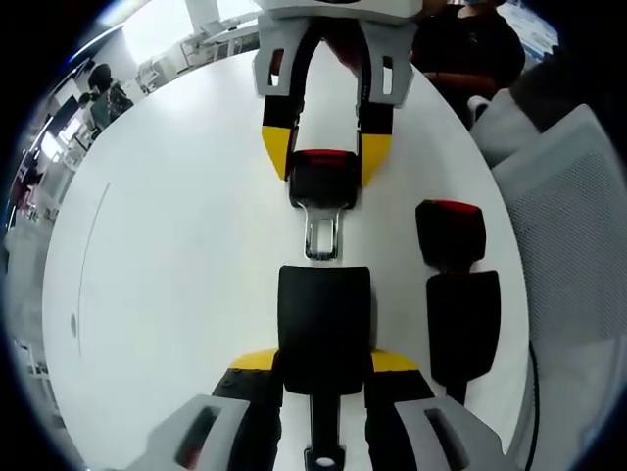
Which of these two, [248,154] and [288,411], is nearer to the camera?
[288,411]

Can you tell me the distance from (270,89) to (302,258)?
0.118 meters

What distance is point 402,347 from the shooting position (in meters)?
0.121

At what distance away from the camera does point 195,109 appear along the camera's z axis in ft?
0.741

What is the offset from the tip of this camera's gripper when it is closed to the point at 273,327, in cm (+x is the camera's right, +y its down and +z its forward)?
(-3.6, -0.8, 1.3)

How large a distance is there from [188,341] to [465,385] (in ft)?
0.687

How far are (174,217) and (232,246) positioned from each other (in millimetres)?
79

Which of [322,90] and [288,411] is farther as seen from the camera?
[322,90]

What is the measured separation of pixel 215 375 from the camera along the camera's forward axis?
0.117 meters

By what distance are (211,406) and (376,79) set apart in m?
0.180

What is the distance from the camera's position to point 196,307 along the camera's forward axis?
0.133 meters

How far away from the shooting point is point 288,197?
0.521 ft

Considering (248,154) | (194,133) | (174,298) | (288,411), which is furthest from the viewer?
(194,133)

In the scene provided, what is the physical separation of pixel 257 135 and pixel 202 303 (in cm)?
17.0

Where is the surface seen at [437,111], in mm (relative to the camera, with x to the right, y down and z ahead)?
(155, -187, 202)

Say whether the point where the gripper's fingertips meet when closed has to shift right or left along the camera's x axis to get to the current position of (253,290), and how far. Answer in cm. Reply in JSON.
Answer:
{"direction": "left", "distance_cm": 5.2}

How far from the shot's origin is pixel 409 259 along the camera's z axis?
0.458ft

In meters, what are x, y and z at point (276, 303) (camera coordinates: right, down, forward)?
(-0.031, 0.036, 0.133)

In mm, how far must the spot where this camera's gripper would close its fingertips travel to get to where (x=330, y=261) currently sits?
57

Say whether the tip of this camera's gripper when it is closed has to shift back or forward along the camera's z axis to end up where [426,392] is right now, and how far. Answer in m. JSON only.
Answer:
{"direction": "back", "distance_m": 0.058}

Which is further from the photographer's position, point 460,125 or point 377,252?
point 460,125

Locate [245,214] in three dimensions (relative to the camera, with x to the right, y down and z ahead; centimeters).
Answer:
(-6.2, -2.8, 15.6)

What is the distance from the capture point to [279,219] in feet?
0.502

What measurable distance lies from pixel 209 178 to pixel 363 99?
154 mm

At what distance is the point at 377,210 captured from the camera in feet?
0.501

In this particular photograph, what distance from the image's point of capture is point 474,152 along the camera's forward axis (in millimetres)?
177

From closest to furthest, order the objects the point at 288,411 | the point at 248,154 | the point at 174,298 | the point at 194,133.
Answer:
the point at 288,411 → the point at 174,298 → the point at 248,154 → the point at 194,133
